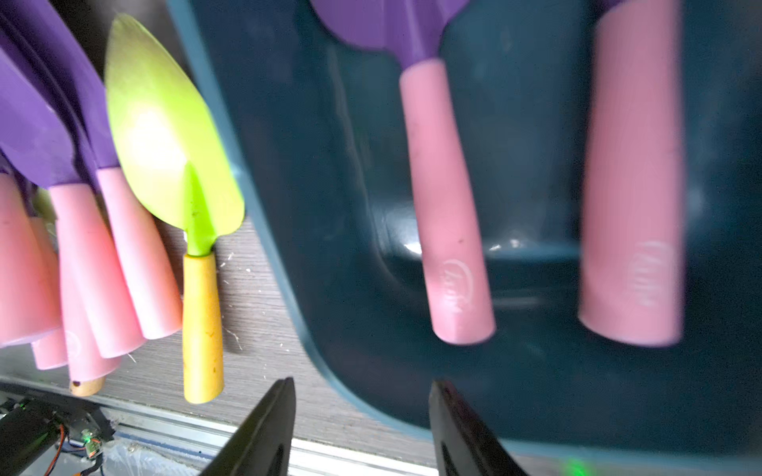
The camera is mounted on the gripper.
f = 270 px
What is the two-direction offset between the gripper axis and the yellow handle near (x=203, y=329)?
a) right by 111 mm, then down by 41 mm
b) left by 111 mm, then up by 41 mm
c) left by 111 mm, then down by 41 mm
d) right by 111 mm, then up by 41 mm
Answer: c
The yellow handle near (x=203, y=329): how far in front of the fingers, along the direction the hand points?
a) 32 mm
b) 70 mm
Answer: b
